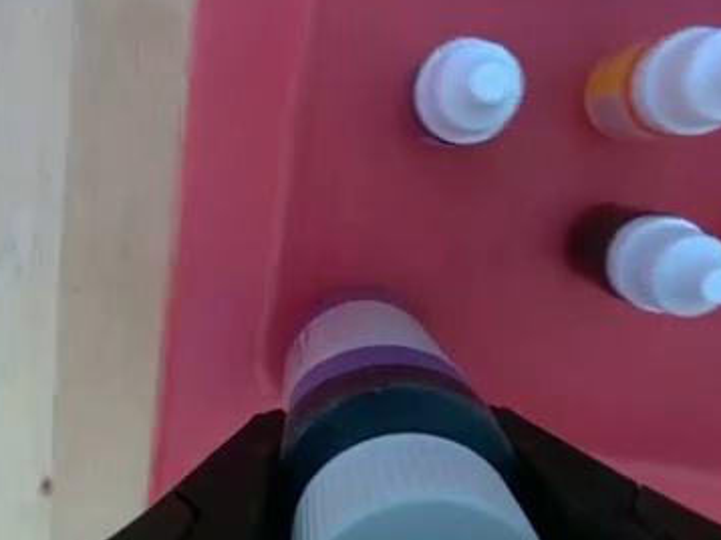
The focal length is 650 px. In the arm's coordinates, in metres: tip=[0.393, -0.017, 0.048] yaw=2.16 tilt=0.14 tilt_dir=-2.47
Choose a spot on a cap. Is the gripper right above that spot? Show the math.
Cap: at (409, 488)
Where the gripper would land: (376, 426)
Offset right in the picture ≈ 0.000 m
Offset up in the picture ≈ 0.012 m (as if seen from straight overhead; perspective puts the point's pixel below the landing spot)
Picture right, in the arm's axes = (cos(yaw), sin(yaw)) = (cos(2.16), sin(2.16)) = (-0.556, 0.831)
Picture up, in the arm's axes = (-sin(yaw), cos(yaw)) = (-0.831, -0.556)
Move = offset right × picture right + offset up × picture up = 0.000 × (-0.556, 0.831) + 0.012 × (-0.831, -0.556) = (-0.010, -0.007) m
Goal = tip + move = (0.393, -0.017) + (-0.010, -0.007) = (0.383, -0.024) m
Length of the move = √((-0.010)² + (-0.007)²) = 0.012 m
Lined up (within 0.02 m)? 0.012 < 0.02, so yes
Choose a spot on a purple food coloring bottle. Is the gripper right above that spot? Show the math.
Purple food coloring bottle: at (361, 375)
Where the gripper would land: (376, 426)
Offset right in the picture ≈ -0.004 m
Offset up in the picture ≈ 0.016 m
Picture right, in the arm's axes = (cos(yaw), sin(yaw)) = (cos(2.16), sin(2.16)) = (-0.556, 0.831)
Picture up, in the arm's axes = (-sin(yaw), cos(yaw)) = (-0.831, -0.556)
Move = offset right × picture right + offset up × picture up = -0.004 × (-0.556, 0.831) + 0.016 × (-0.831, -0.556) = (-0.011, -0.012) m
Goal = tip + move = (0.393, -0.017) + (-0.011, -0.012) = (0.382, -0.029) m
Length of the move = √((-0.011)² + (-0.012)²) = 0.016 m
Lined up (within 0.02 m)? 0.016 < 0.02, so yes
